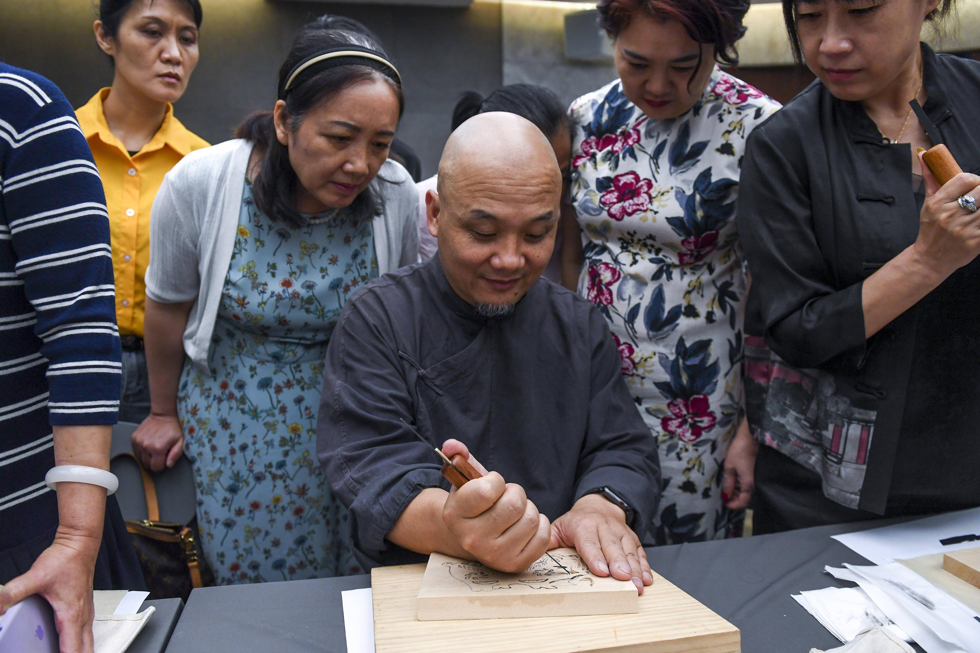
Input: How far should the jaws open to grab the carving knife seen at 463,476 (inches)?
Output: 1.1 in, roughly.
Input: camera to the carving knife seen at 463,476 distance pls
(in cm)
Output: Around 108.5 cm.
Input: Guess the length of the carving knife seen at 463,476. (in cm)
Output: Roughly 23.6 cm at its longest.
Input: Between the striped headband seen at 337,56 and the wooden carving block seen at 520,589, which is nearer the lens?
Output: I'd say the wooden carving block.
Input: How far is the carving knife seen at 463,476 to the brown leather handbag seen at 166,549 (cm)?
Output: Straight line: 65.5 cm.
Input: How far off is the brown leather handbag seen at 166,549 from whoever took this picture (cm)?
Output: Its depth is about 152.9 cm.
